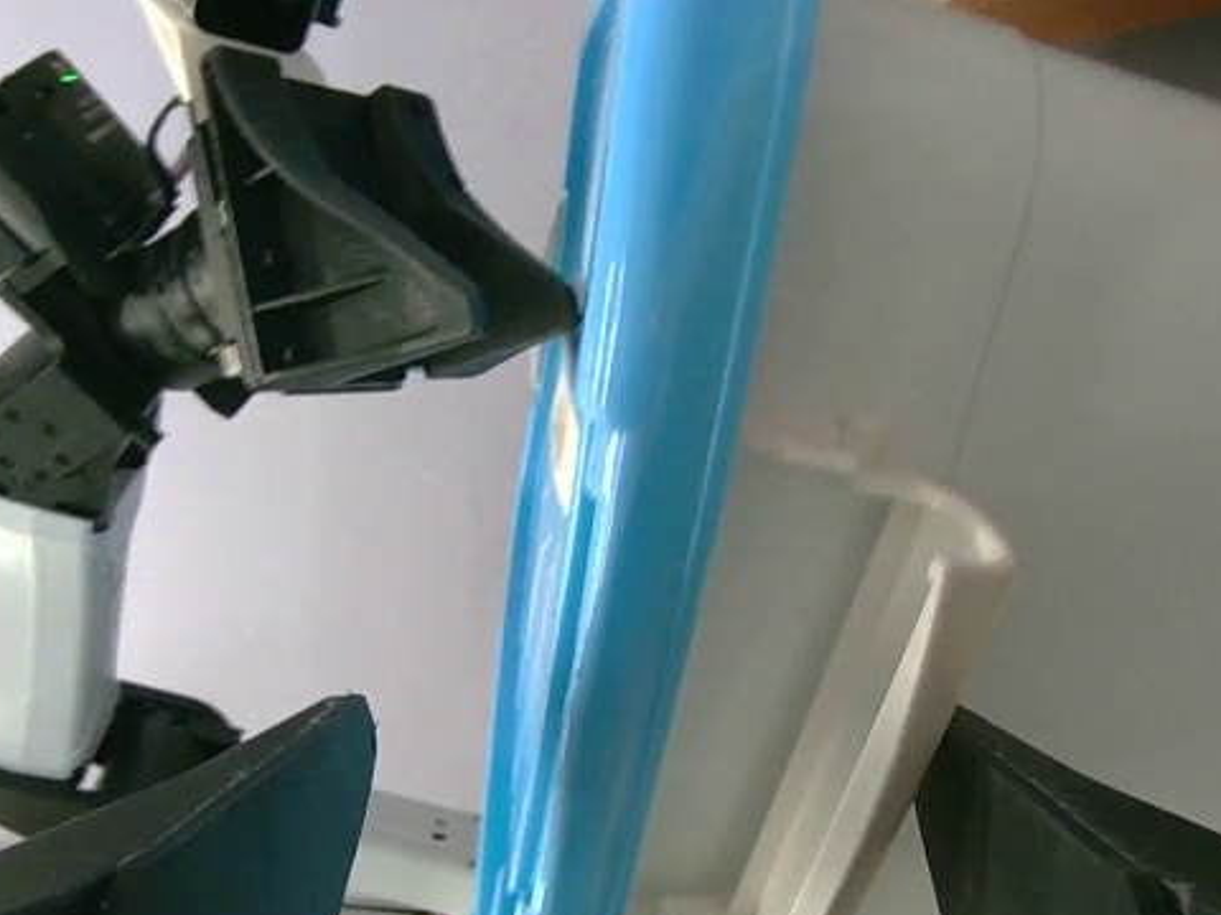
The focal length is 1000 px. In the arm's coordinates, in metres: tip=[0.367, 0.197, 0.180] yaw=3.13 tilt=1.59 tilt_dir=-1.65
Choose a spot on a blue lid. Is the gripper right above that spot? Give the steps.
Blue lid: at (693, 80)
Spot straight below the gripper: (826, 748)
Error right in the image ~ 0.081 m (as if seen from straight overhead; perspective puts the point's pixel left of the landing spot)
Error up in the image ~ 0.024 m
Image right, in the arm's axes = (cos(yaw), sin(yaw)) = (cos(3.13), sin(3.13)) = (-1.000, 0.012)
Image up, in the arm's axes = (-sin(yaw), cos(yaw)) = (-0.012, -1.000)
Move = error right * image right + error up * image up = 0.081 * (-1.000, 0.012) + 0.024 * (-0.012, -1.000) = (-0.081, -0.023) m
New position = tip + move = (0.367, 0.197) + (-0.081, -0.023) = (0.286, 0.174) m
Length of the move = sqrt((-0.081)**2 + (-0.023)**2) = 0.084 m
Lined up (within 0.02 m)? 0.084 >= 0.02, so no
